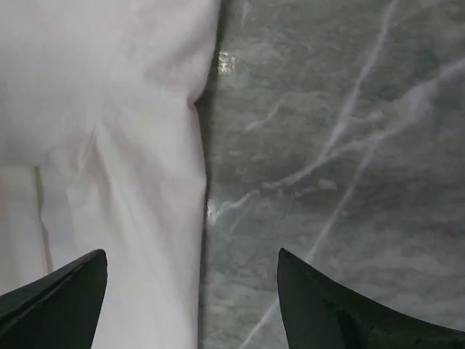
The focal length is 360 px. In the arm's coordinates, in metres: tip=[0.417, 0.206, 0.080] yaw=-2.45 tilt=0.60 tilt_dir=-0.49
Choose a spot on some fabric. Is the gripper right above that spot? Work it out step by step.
Fabric: pixel (53, 140)
Where the gripper would land: (221, 213)
Error right in the picture ≈ -0.102 m
Error up in the picture ≈ 0.039 m
Picture right, in the arm's axes = (cos(yaw), sin(yaw)) = (cos(-2.45), sin(-2.45)) = (-0.770, -0.638)
Picture up, in the arm's axes = (-sin(yaw), cos(yaw)) = (0.638, -0.770)
Move = error right × picture right + error up × picture up = -0.102 × (-0.770, -0.638) + 0.039 × (0.638, -0.770) = (0.103, 0.035) m
New position = tip + move = (0.417, 0.206) + (0.103, 0.035) = (0.520, 0.241) m
Distance to move = √(0.103² + 0.035²) = 0.109 m
Lined up (within 0.02 m)? 0.109 ≥ 0.02, so no
